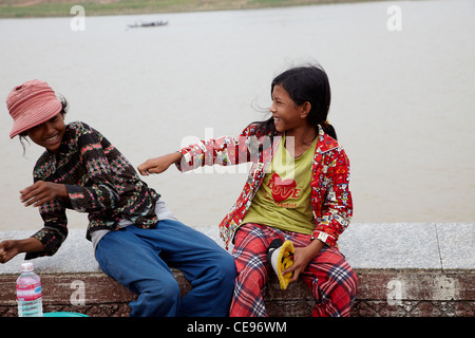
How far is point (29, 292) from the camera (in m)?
2.213
